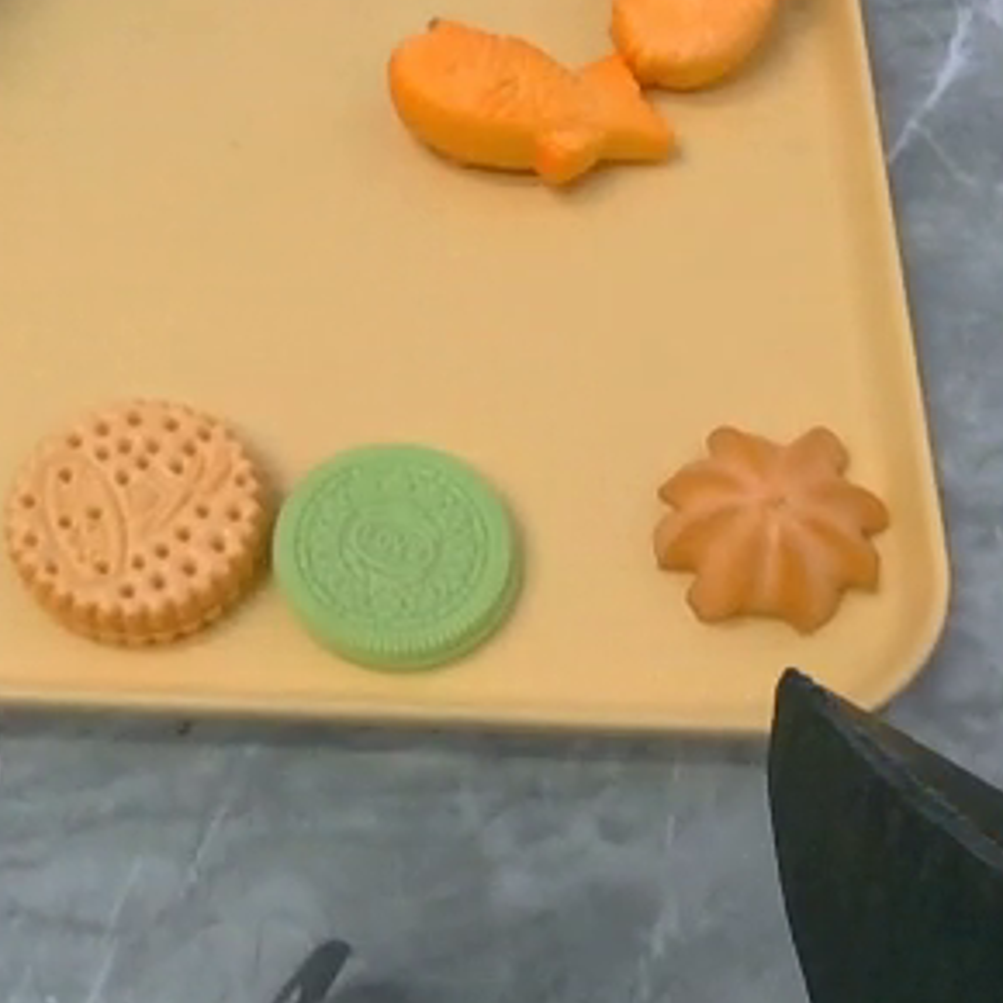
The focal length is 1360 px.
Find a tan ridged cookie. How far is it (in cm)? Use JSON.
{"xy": [140, 517], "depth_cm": 25.0}
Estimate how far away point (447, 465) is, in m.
0.259
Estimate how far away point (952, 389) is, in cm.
28.0
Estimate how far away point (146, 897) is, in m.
0.231
